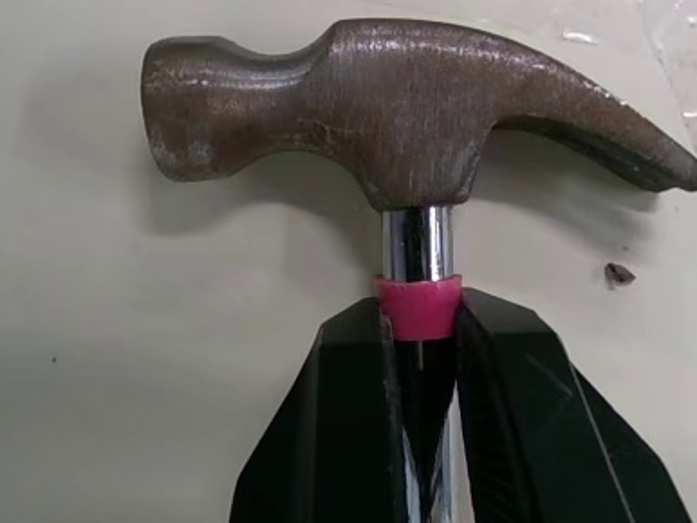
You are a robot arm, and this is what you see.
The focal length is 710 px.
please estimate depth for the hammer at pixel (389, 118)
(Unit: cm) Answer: 9 cm
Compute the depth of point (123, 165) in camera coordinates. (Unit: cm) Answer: 10 cm
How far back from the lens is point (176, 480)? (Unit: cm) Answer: 10 cm
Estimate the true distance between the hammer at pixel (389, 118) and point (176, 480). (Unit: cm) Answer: 6 cm
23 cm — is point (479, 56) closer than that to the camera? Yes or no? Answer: yes
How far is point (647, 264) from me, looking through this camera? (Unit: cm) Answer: 11 cm
